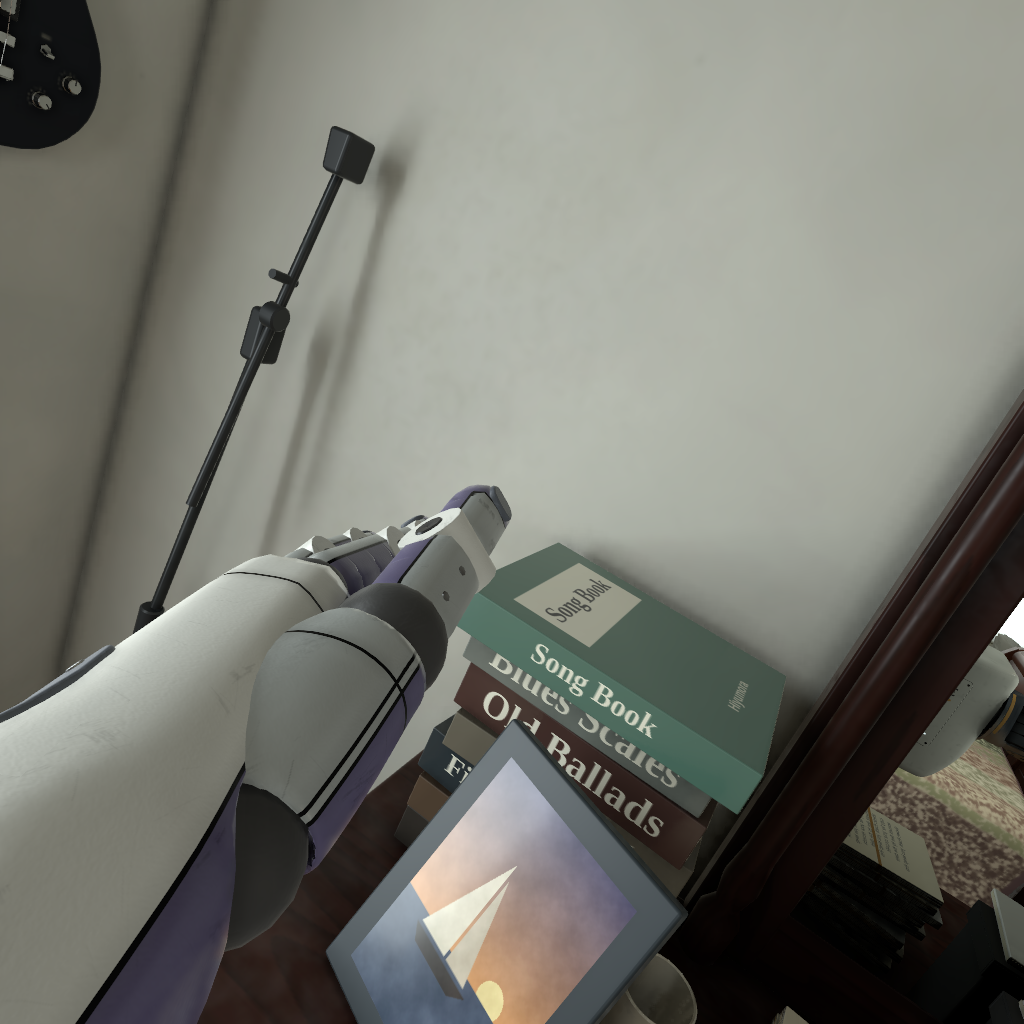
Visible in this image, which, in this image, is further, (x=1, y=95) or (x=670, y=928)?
(x=1, y=95)

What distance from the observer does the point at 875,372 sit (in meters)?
0.68

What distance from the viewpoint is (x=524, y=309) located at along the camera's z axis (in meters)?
0.82

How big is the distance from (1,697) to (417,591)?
1462 mm

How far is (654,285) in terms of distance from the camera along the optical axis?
0.76 meters

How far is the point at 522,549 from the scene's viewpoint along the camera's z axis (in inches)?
34.06

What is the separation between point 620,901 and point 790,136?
696mm

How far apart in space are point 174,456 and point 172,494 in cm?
6.3

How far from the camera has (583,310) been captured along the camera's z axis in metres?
0.79

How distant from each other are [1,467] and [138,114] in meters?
0.55

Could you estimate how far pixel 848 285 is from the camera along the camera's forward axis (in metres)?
0.68

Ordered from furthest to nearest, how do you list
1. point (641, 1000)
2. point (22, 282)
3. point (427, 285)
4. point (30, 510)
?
1. point (30, 510)
2. point (22, 282)
3. point (427, 285)
4. point (641, 1000)

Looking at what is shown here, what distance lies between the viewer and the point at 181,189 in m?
1.03

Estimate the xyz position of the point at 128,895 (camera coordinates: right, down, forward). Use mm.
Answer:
(-37, 37, 67)

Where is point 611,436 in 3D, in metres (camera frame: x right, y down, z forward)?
(0.114, -0.087, 0.797)

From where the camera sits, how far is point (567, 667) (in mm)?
574

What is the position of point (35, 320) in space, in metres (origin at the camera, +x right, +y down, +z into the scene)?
(-0.669, -0.269, 0.974)

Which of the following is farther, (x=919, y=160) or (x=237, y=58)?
(x=237, y=58)

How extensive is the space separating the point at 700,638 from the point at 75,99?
95.2 cm

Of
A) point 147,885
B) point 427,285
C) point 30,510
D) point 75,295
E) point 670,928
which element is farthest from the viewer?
point 30,510

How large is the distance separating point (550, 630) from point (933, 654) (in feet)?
1.17

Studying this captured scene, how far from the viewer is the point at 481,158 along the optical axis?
0.82m

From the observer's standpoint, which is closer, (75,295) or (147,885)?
(147,885)
